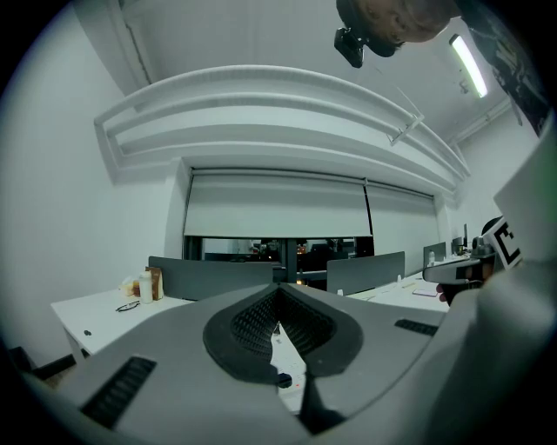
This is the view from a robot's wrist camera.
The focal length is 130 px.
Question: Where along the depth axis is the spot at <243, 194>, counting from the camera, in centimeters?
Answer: 108.6

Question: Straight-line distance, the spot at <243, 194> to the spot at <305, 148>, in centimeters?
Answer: 66.6

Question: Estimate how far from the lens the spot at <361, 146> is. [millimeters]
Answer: 1017

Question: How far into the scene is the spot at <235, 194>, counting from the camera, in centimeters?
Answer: 107.9

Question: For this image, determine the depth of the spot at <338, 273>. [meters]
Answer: 0.751

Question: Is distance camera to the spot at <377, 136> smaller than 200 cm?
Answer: yes

